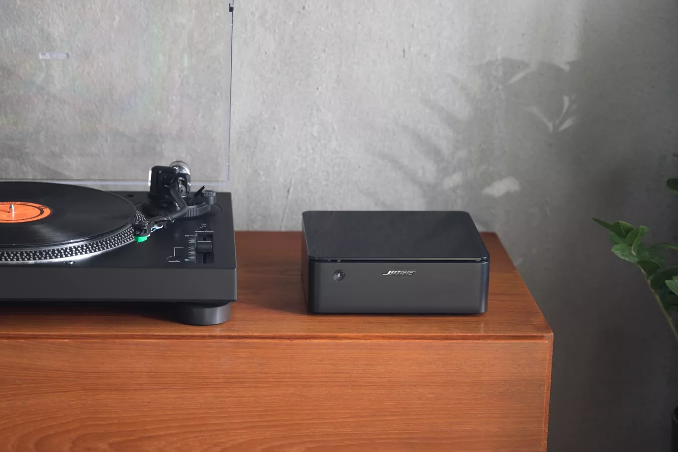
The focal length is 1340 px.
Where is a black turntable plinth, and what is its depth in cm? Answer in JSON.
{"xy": [39, 251], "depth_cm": 152.7}
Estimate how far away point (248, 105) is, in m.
1.92
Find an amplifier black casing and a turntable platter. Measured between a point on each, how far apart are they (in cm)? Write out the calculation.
Amplifier black casing: at (400, 250), depth: about 160.3 cm
Turntable platter: at (9, 222), depth: about 160.6 cm
Offset across the image: about 46.8 cm
Depth offset = 160.6 - 160.3 = 0.3 cm
Total distance = sqrt(offset across the image^2 + depth offset^2) = sqrt(46.8^2 + 0.3^2) = 46.8 cm
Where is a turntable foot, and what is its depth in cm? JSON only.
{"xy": [201, 314], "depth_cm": 155.2}
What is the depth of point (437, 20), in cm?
188.5
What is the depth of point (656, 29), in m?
1.89
